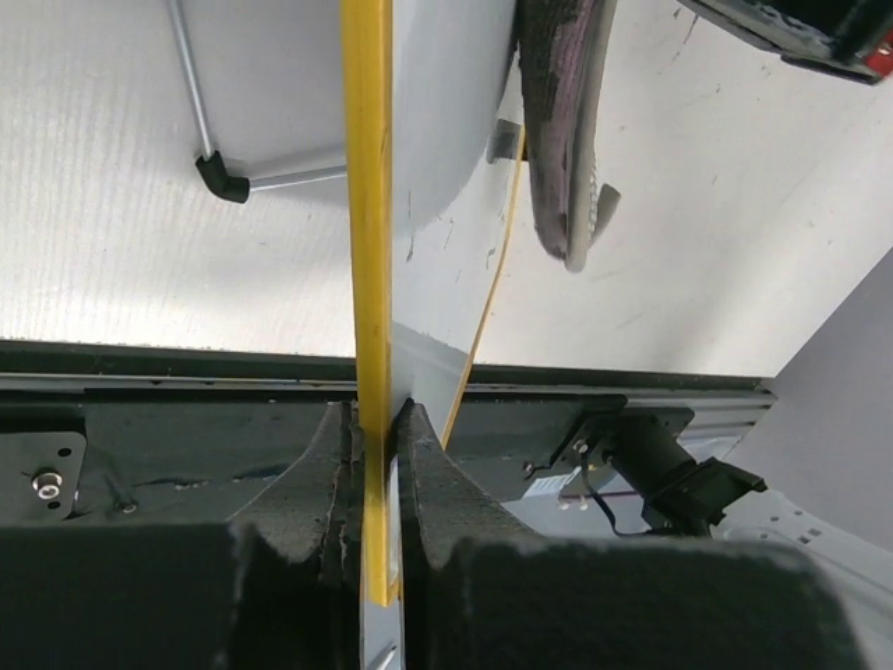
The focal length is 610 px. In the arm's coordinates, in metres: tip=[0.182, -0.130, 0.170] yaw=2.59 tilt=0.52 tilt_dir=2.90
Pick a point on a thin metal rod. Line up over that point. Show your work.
Thin metal rod: at (198, 115)
Going straight down, the gripper lands at: (216, 172)
Gap right in the image ~ -0.002 m
Gap up in the image ~ 0.024 m
Image right, in the arm's axes = (cos(yaw), sin(yaw)) = (cos(2.59), sin(2.59)) = (-0.852, 0.524)
Image up, in the arm's axes = (-sin(yaw), cos(yaw)) = (-0.524, -0.852)
Move = gap right * image right + gap up * image up = -0.002 * (-0.852, 0.524) + 0.024 * (-0.524, -0.852) = (-0.011, -0.021) m
Goal = tip + move = (0.182, -0.130) + (-0.011, -0.021) = (0.171, -0.151) m
Length of the move = sqrt((-0.011)**2 + (-0.021)**2) = 0.024 m
Lined up before the move (within 0.02 m)? 0.024 >= 0.02, so no
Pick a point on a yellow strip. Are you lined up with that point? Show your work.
Yellow strip: at (371, 35)
Going straight down, the gripper lands at: (216, 172)
Gap right in the image ~ -0.011 m (measured parallel to the ground, though from here the point appears right of the landing spot)
Gap up in the image ~ 0.092 m
Image right, in the arm's axes = (cos(yaw), sin(yaw)) = (cos(2.59), sin(2.59)) = (-0.852, 0.524)
Image up, in the arm's axes = (-sin(yaw), cos(yaw)) = (-0.524, -0.852)
Move = gap right * image right + gap up * image up = -0.011 * (-0.852, 0.524) + 0.092 * (-0.524, -0.852) = (-0.039, -0.084) m
Goal = tip + move = (0.182, -0.130) + (-0.039, -0.084) = (0.143, -0.214) m
Length of the move = sqrt((-0.039)**2 + (-0.084)**2) = 0.093 m
Lined up (within 0.02 m)? 0.093 >= 0.02, so no
